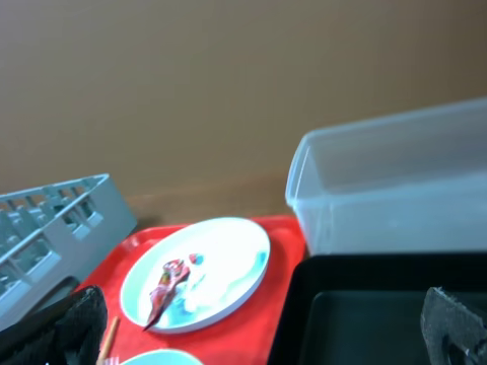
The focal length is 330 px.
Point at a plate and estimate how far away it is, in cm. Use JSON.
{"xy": [229, 239], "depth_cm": 44.2}
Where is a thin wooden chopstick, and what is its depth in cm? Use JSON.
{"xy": [115, 324], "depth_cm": 36.5}
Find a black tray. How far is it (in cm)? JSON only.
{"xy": [349, 323], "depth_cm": 29.0}
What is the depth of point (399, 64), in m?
0.521
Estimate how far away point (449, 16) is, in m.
0.481
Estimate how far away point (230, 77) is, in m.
0.568
